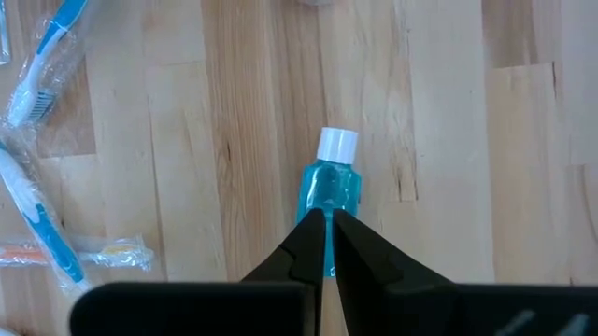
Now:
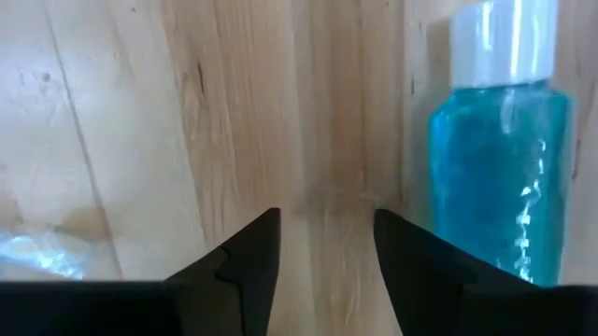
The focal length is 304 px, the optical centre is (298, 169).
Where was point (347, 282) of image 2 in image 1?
hidden
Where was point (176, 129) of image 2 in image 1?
[212, 179]
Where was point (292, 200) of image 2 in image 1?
[275, 216]
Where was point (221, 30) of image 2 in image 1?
[240, 130]
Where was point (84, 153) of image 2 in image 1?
[156, 194]
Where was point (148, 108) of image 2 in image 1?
[198, 168]
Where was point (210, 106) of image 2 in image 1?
[232, 166]
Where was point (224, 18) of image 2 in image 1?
[242, 124]
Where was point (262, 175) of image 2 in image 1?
[258, 203]
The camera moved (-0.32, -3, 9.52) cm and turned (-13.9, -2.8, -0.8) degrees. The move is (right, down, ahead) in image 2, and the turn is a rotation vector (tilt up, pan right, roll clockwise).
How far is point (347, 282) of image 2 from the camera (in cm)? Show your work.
Match in image 1: hidden, so can't triangulate
Depth by eye ~ 12.0 cm
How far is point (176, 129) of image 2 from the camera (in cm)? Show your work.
Match in image 1: (212, 179)
Lens distortion: small
With the camera's turn undone = (212, 179) rotated by (13.9, 2.8, 0.8) degrees = (227, 104)
Parallax in x = 227 - 176 = 51 px
Pixels from centre = 227 - 298 = -71 px
Depth = (focal length * move right - pixels from centre * move ahead) / parallax = (304 * (-0.32) - (-71) * 9.52) / 51 = (-97.28 - (-675.92)) / 51 = 578.64 / 51 = 11.3 cm
